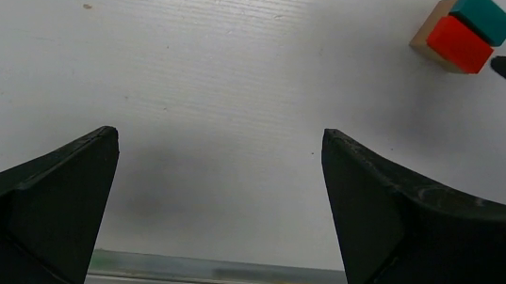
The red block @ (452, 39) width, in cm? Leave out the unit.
2.9
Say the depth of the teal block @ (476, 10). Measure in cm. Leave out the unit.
30.0
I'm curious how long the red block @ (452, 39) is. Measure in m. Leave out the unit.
0.053
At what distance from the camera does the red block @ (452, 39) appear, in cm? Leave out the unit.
30.2
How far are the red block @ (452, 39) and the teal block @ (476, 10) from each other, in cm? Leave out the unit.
3.0
